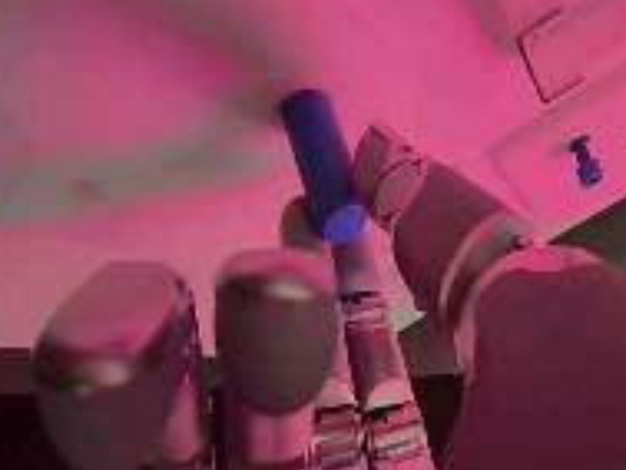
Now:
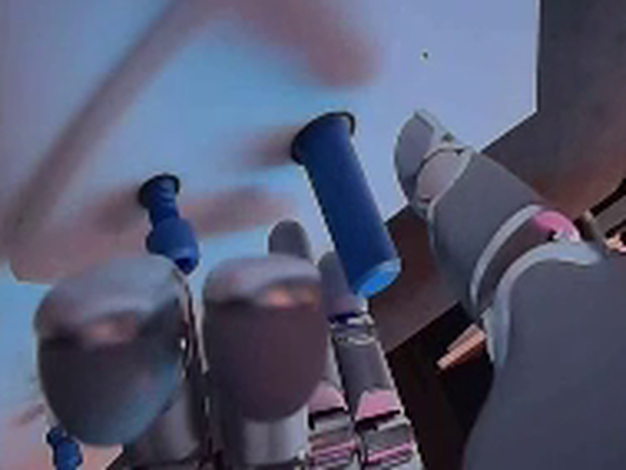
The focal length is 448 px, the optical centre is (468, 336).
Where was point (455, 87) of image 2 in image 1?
out of view
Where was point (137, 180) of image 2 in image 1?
[573, 136]
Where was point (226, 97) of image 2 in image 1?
[624, 109]
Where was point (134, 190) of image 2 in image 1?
[568, 141]
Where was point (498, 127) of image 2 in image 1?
out of view
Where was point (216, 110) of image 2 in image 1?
[618, 114]
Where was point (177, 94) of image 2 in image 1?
[612, 102]
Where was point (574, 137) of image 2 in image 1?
out of view
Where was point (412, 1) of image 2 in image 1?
out of view
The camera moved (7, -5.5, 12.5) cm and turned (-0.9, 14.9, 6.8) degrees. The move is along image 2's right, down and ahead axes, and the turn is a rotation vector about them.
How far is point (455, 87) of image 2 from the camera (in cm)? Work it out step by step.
Same point in image 1: out of view, so can't triangulate
Depth by eye ≈ 16.3 cm
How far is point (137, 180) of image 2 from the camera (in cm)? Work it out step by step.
Same point in image 1: (573, 136)
Lens distortion: too large to triangulate
Depth by eye ≈ 9.2 cm
